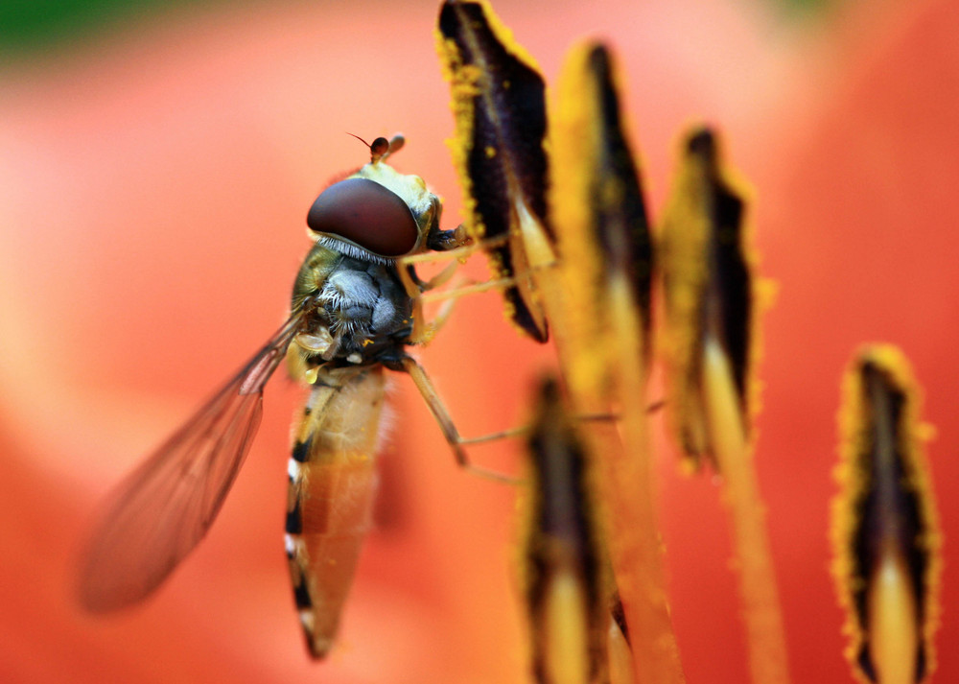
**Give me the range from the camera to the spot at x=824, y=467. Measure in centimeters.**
That's 3.7 centimetres.

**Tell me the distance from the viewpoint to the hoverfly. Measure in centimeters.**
The hoverfly sits about 3.6 centimetres away.

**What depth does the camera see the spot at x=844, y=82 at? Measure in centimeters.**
About 3.9 centimetres.

